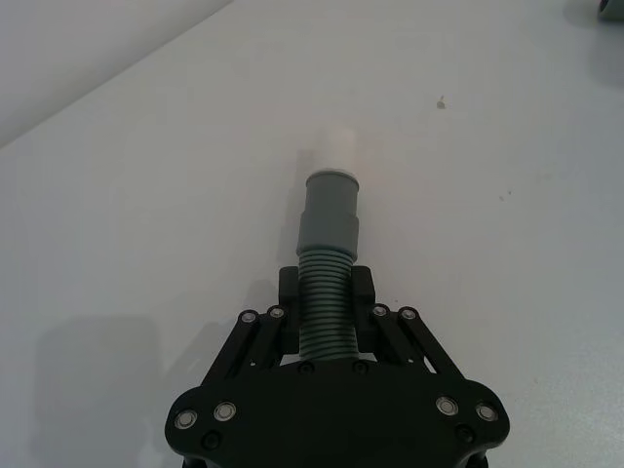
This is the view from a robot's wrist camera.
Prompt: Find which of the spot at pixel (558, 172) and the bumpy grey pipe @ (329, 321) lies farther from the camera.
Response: spot at pixel (558, 172)

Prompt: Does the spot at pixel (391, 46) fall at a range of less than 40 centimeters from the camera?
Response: Yes.

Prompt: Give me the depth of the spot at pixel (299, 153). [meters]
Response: 0.217

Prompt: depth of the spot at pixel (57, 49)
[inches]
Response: 9.9

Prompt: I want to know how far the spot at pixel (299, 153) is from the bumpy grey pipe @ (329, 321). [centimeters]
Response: 10.5

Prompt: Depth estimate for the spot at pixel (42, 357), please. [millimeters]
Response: 176

